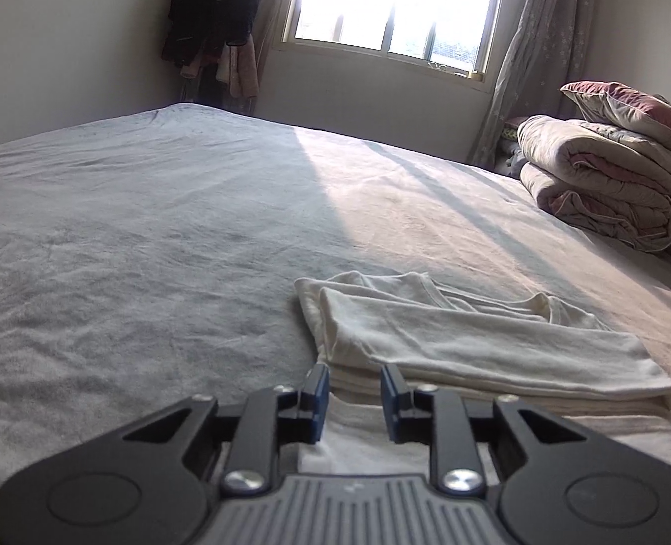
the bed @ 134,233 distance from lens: 346 mm.
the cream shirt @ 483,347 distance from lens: 261 mm.
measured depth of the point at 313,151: 952 mm.
